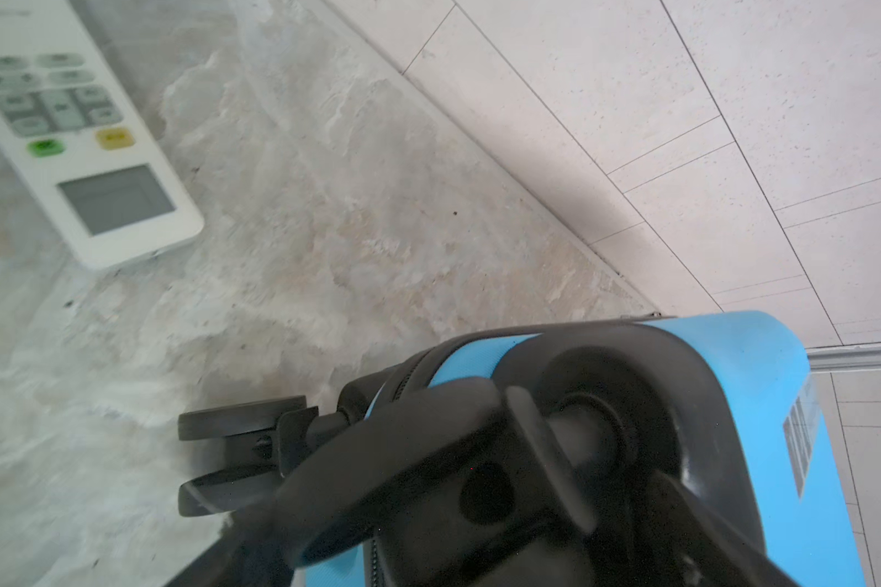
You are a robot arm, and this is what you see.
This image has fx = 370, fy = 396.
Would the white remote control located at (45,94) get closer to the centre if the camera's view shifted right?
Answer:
no
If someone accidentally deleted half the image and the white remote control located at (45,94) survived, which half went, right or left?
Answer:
right
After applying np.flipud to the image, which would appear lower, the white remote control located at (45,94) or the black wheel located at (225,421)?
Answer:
the white remote control
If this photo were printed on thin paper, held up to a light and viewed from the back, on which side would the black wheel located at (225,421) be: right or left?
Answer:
right
